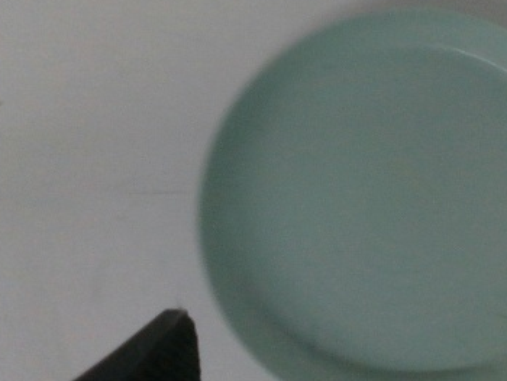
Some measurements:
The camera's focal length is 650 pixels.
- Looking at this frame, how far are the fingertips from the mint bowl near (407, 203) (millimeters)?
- 182 millimetres
